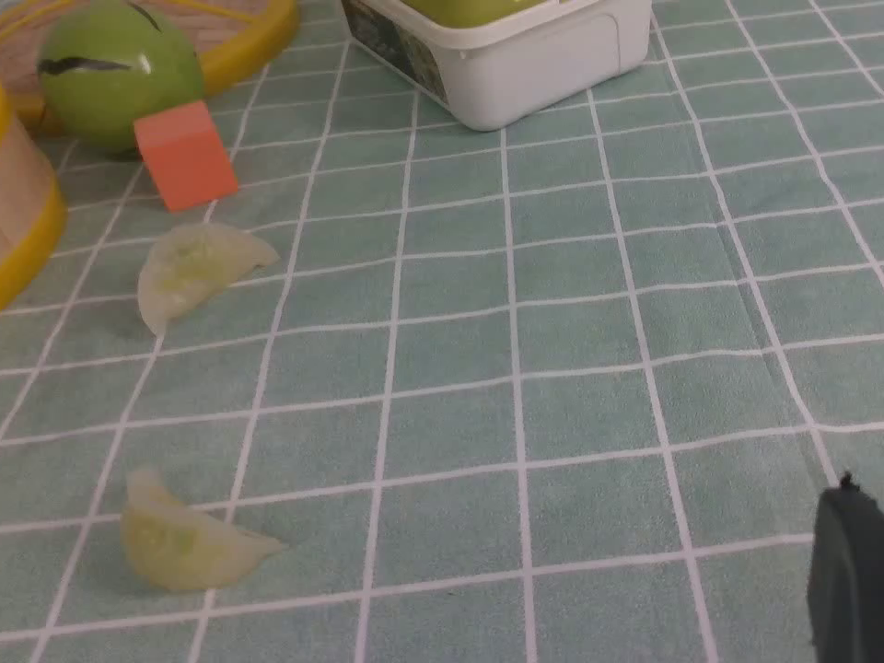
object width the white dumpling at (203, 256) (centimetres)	5.3
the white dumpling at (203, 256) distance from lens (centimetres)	35.7
